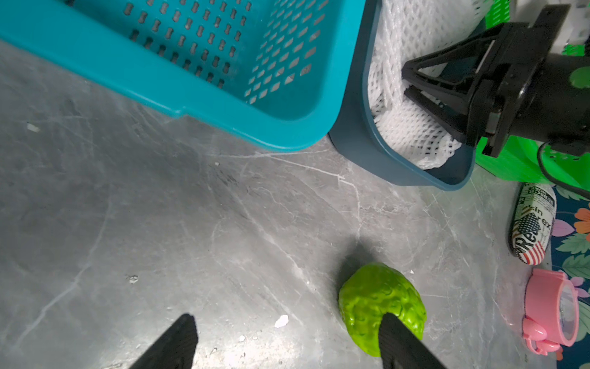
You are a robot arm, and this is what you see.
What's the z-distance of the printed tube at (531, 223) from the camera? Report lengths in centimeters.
40.4 centimeters
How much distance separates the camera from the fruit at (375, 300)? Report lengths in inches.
7.6 inches
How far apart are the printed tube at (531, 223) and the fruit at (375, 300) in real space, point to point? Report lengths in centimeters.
39.9 centimeters
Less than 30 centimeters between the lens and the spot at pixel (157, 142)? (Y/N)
Y
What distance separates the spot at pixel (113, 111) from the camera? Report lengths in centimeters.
16.0 centimeters
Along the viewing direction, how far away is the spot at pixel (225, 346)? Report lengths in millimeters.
179 millimeters
